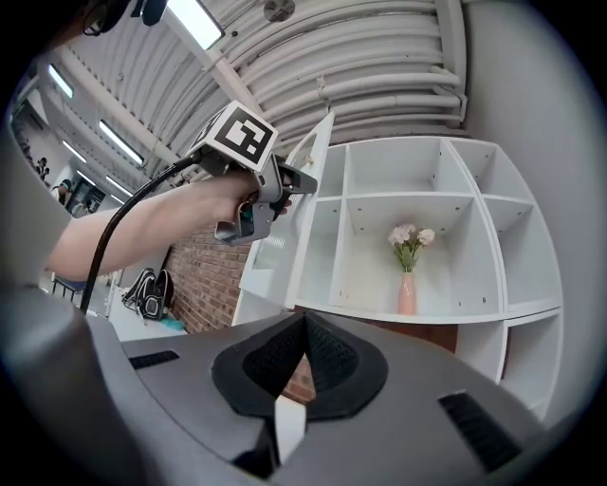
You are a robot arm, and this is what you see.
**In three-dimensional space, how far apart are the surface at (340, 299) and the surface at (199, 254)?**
Roughly 56.0 in.

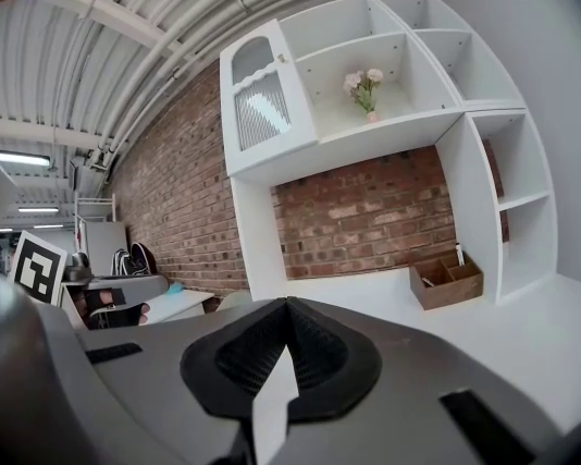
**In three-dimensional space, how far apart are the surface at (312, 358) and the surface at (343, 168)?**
Roughly 27.3 in.

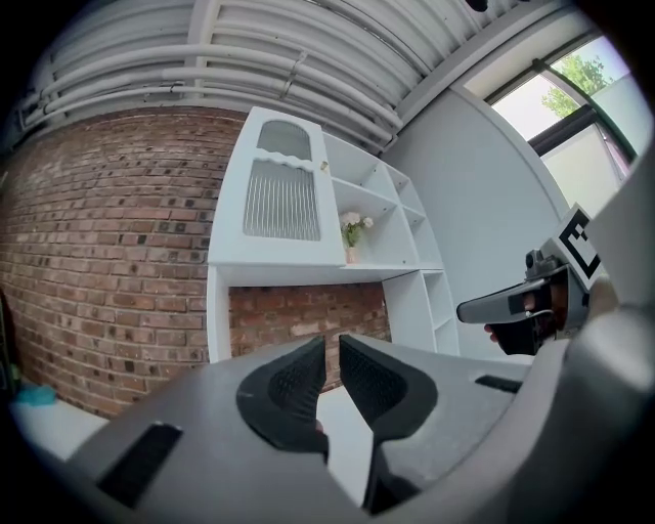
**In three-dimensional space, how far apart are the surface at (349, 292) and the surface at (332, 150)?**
Roughly 28.5 in.

